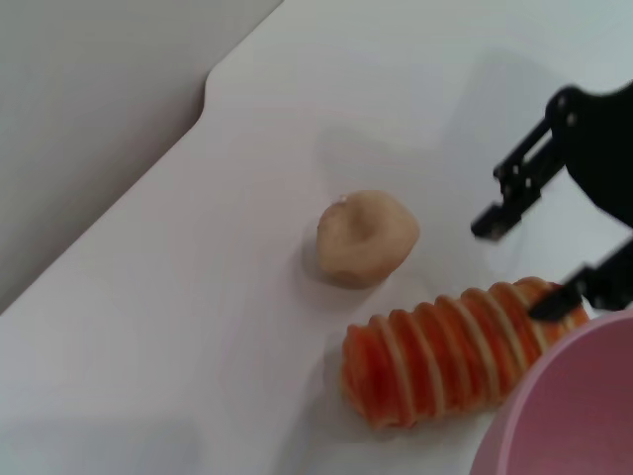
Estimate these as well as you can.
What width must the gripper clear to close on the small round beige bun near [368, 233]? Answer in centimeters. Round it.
6
